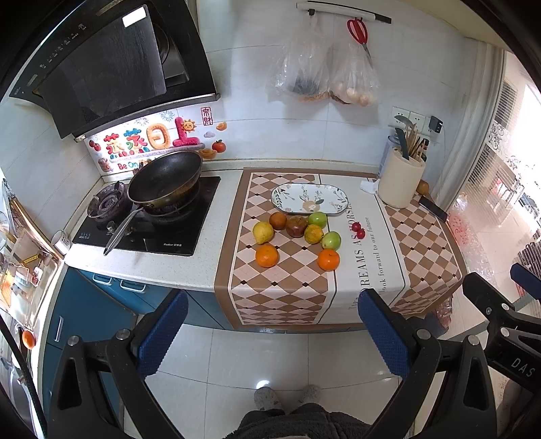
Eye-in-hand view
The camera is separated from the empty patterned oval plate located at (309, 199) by 0.74 metres.
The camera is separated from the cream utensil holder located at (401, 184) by 0.64 metres.
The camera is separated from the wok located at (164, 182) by 0.75 metres.
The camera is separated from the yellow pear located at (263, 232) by 0.60 metres.
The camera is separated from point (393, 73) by 0.50 metres.
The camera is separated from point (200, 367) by 0.99 metres.
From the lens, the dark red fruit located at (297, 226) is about 0.61 metres away.
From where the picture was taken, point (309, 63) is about 0.46 metres away.
